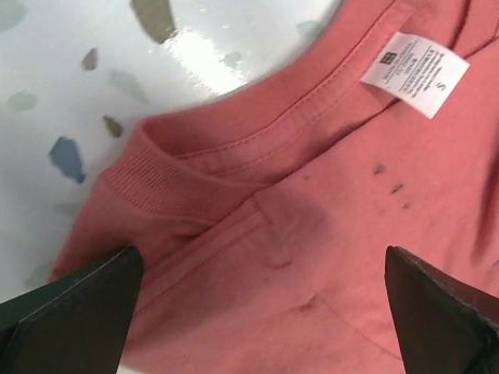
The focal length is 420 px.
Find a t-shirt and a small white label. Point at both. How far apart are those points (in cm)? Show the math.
T-shirt: at (261, 201), depth: about 15.9 cm
Small white label: at (414, 69), depth: about 15.8 cm
Difference in the image plane: about 7.6 cm
Depth difference = 15.9 - 15.8 = 0.1 cm
Total distance = sqrt(difference in the image plane^2 + depth difference^2) = sqrt(7.6^2 + 0.1^2) = 7.6 cm
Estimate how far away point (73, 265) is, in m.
0.140
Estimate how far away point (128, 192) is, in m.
0.135
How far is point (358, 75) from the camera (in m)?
0.168
